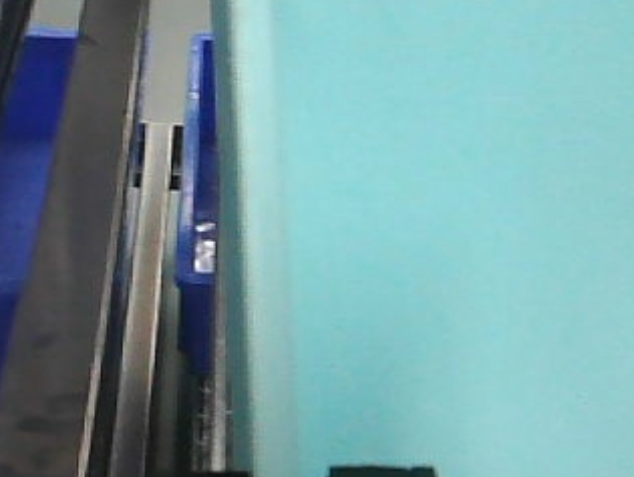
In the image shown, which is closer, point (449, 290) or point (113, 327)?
point (449, 290)

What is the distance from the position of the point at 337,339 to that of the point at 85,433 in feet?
0.602

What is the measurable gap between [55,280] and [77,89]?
13.5 centimetres

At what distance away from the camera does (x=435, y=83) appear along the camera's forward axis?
0.216 m

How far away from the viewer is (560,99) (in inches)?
8.53

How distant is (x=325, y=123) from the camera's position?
0.710ft

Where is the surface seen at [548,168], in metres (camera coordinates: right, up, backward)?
(0.049, 0.015, -0.215)

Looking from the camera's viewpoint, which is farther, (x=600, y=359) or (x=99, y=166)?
(x=99, y=166)

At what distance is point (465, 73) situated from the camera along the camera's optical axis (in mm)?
217

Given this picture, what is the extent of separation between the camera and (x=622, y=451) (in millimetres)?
200

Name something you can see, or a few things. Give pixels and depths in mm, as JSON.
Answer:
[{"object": "pale blue bin", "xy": [602, 314], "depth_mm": 209}]

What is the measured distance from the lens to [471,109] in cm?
21.6

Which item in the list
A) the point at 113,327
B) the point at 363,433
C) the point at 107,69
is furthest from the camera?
the point at 107,69

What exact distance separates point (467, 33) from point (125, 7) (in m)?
0.382

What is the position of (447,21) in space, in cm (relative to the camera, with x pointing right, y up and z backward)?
(2.9, 4.8, -22.0)

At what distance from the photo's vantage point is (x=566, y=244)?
0.700ft

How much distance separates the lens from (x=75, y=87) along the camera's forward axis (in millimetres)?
500
